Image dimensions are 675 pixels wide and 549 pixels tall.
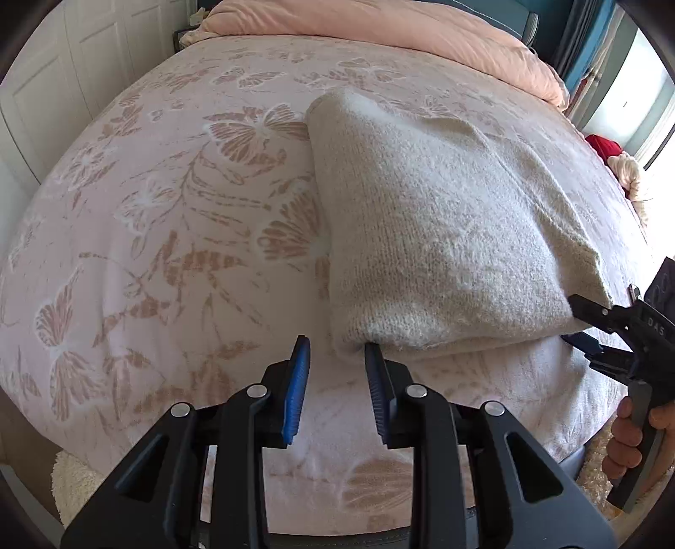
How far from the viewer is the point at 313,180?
229 millimetres

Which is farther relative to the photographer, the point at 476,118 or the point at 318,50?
the point at 318,50

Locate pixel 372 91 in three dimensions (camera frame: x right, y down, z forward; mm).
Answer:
(59, -304, 351)

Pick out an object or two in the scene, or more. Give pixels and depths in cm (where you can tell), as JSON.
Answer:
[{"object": "peach duvet", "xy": [379, 30]}, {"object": "folded cream knit sweater", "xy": [438, 228], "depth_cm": 13.1}, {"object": "fluffy rug", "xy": [71, 477]}, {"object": "pink butterfly-print bed cover", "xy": [160, 236], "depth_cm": 17.7}]

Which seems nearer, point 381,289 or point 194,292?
point 381,289

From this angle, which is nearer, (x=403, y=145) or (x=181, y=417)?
(x=181, y=417)

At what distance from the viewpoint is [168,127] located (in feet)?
0.811

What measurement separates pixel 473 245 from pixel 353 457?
0.144m

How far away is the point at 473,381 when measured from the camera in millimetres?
159

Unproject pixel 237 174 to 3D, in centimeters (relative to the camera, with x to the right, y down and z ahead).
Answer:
(-9.4, -9.4, 22.0)

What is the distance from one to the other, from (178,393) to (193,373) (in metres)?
0.018

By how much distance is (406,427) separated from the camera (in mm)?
66

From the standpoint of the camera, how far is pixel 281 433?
6.4cm

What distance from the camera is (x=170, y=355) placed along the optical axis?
0.138 meters

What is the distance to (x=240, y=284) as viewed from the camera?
17.0cm

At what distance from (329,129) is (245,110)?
6.47 inches

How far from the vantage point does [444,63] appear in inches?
23.59

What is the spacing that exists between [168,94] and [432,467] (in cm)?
53.4
